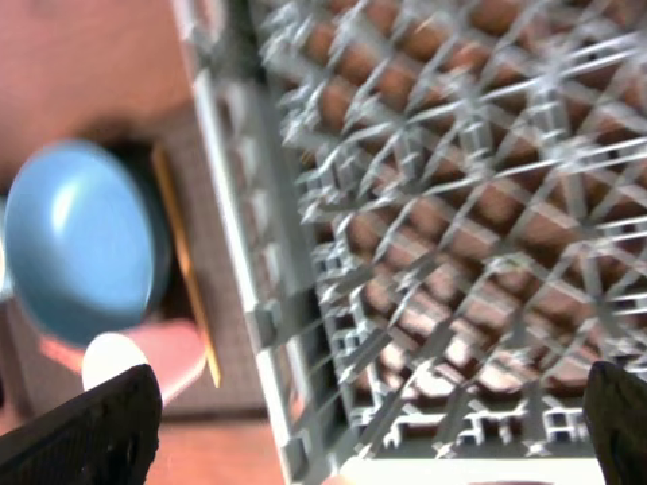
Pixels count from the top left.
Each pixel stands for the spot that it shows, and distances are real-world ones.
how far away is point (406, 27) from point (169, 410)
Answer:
around 0.436 m
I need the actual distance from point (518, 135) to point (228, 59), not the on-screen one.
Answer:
around 0.214 m
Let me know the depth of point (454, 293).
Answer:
around 0.335 m
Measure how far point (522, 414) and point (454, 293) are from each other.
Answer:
around 0.102 m
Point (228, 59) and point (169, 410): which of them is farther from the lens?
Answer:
point (169, 410)
